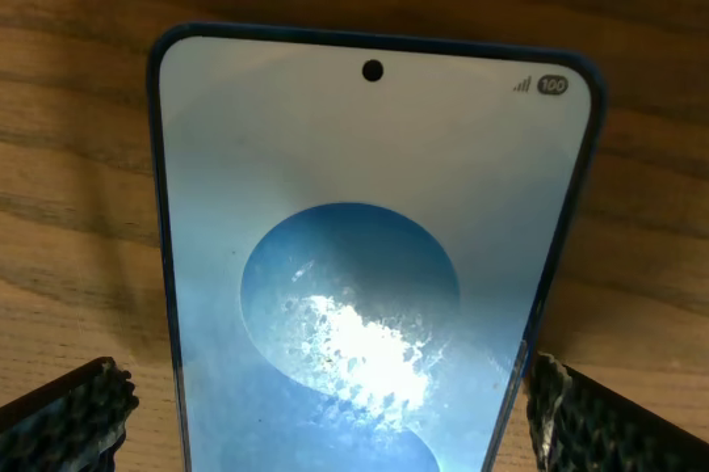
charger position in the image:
Charger not found
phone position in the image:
(366, 236)
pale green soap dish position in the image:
No pale green soap dish visible
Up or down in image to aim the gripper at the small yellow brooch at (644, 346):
Not in the image
